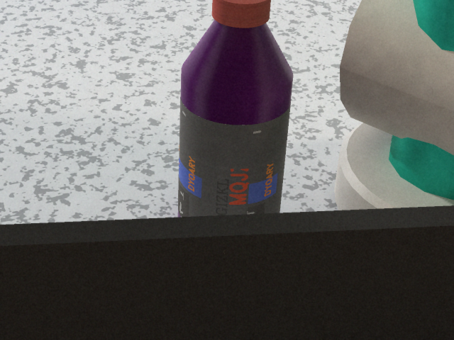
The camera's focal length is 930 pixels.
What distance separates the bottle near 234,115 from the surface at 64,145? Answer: 18.4 centimeters
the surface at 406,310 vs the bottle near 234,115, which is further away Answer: The bottle near 234,115 is the more distant one.
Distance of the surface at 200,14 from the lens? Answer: Close to 80.8 centimeters.
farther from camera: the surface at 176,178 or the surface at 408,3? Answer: That's the surface at 176,178.
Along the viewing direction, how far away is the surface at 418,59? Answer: That's 49.3 centimeters.
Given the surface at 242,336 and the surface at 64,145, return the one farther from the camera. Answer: The surface at 64,145 is farther.
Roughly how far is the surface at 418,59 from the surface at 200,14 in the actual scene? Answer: The distance is about 34.8 centimeters.
